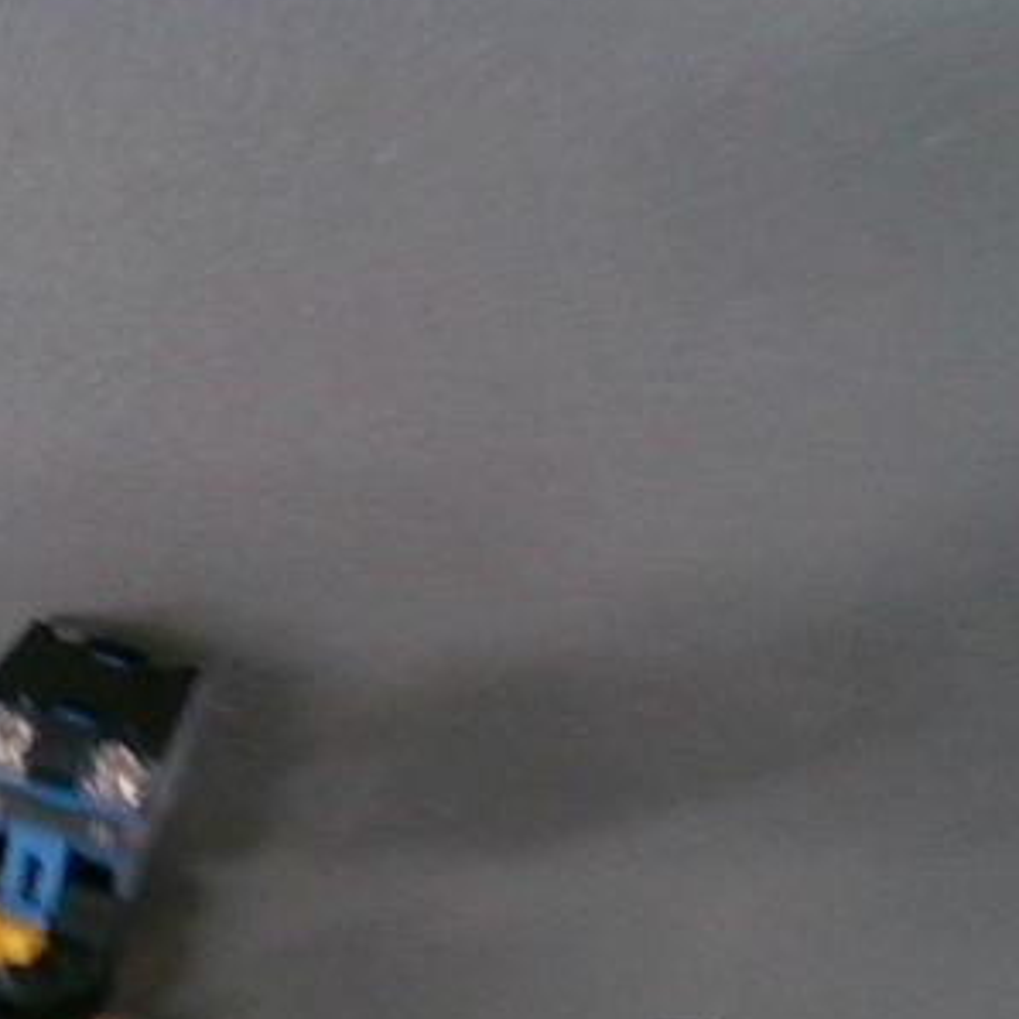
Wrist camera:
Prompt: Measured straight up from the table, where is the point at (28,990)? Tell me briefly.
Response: The point at (28,990) is 3.3 centimetres above the table.

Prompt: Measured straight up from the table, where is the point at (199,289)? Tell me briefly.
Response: Measured up from the table, the point at (199,289) is at 0.0 centimetres.

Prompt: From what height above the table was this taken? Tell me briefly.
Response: The lens's height over the table is 20.1 centimetres.

